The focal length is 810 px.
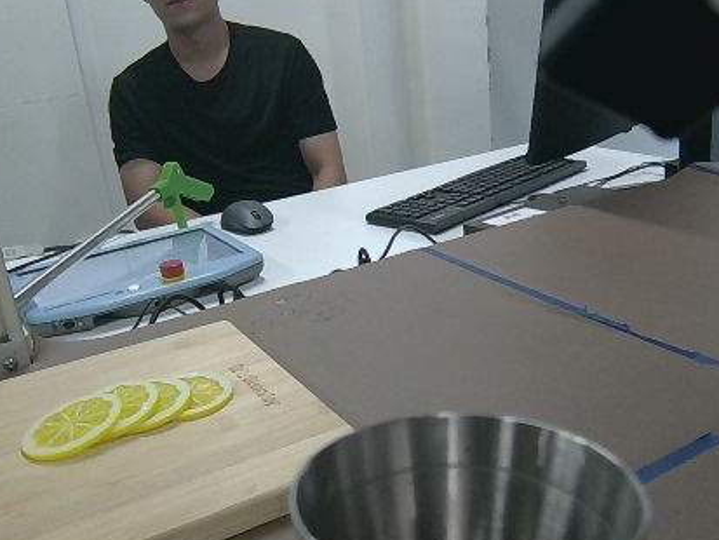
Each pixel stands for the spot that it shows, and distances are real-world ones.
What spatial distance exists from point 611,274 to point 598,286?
0.103 feet

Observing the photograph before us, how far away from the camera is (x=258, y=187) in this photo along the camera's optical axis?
1786 mm

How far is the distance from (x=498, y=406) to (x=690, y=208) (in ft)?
1.528

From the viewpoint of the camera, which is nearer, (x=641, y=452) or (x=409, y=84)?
(x=641, y=452)

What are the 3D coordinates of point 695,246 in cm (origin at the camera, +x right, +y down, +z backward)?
(30.9, -2.2, -73.6)

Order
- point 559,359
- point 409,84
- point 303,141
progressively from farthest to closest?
1. point 409,84
2. point 303,141
3. point 559,359

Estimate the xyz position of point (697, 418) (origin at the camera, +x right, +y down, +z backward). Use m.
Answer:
(0.196, 0.086, -0.459)

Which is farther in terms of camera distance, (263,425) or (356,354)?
(356,354)

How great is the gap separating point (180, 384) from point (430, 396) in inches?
6.23

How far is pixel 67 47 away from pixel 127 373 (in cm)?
206.6

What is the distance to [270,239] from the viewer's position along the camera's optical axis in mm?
1248

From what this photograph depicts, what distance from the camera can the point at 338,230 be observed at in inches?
49.36

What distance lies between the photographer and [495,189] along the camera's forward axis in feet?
4.338

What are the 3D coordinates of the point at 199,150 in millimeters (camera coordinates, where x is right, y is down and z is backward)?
(-339, -252, -1754)

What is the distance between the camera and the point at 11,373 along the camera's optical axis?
1.947ft

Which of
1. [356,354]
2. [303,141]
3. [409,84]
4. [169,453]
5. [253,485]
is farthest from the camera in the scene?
[409,84]

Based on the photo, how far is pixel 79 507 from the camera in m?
0.405

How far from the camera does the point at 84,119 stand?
2.440m

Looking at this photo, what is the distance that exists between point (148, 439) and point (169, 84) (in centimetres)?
139.2

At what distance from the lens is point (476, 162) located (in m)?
1.588

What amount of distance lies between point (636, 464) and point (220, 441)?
0.228 meters

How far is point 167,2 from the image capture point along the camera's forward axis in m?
1.653
